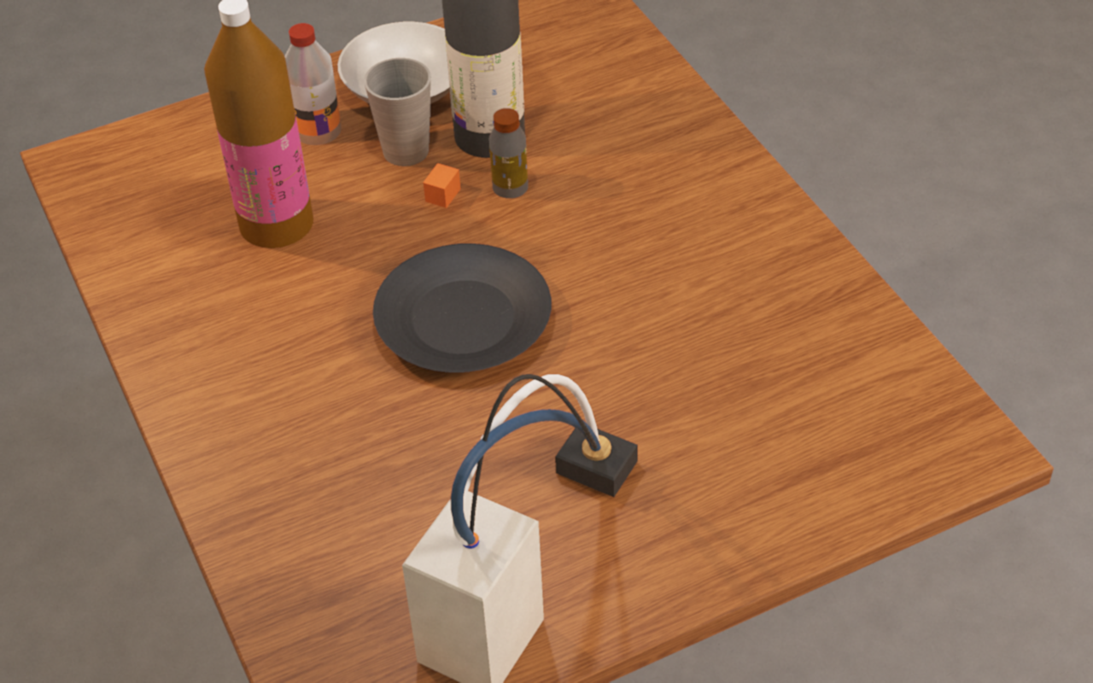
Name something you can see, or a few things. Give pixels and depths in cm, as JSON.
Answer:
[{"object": "block", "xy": [441, 185], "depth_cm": 201.4}, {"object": "bottle", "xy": [312, 87], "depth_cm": 205.1}]

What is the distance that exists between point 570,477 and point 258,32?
0.576 m

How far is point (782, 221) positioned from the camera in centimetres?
200.0

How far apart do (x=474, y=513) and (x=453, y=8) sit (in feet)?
2.285

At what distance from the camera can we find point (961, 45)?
141.97 inches

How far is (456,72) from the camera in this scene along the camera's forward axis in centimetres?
201.2

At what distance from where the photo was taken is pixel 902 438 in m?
1.774

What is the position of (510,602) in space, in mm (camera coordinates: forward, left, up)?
(1528, 32, -232)

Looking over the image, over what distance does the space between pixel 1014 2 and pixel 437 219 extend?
2.113 meters

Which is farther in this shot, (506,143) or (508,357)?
(506,143)

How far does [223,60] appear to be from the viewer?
1.817 metres

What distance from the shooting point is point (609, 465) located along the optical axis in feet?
5.647

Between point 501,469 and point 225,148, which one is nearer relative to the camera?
point 501,469

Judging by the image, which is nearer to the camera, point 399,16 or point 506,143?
point 506,143

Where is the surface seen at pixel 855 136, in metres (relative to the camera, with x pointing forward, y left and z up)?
(3.420, -0.615, 0.409)

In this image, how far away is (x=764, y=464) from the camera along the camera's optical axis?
175.6 cm

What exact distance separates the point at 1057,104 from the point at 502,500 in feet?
7.014

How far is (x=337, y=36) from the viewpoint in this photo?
369.2cm
